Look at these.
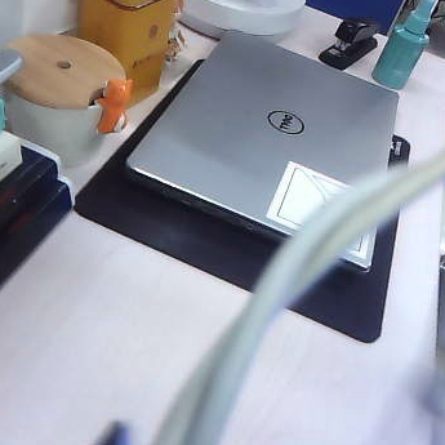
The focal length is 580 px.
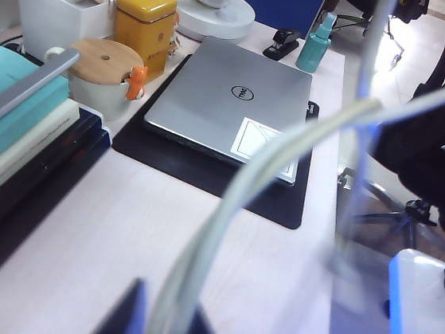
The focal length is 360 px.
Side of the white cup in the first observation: left.
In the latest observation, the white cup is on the left.
